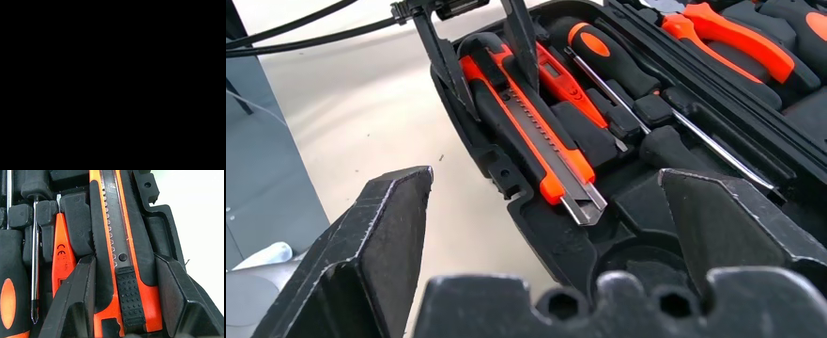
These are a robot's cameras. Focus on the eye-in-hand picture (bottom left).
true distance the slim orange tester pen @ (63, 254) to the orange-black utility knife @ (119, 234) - 4.2 cm
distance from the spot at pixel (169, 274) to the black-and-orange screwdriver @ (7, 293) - 10.0 cm
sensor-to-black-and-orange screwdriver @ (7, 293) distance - 10.0 cm
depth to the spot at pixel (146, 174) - 11.3 cm
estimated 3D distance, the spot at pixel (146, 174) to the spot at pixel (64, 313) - 10.7 cm
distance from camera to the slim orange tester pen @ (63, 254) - 10.7 cm
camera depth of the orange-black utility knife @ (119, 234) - 10.2 cm
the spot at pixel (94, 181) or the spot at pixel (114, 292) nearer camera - the spot at pixel (114, 292)
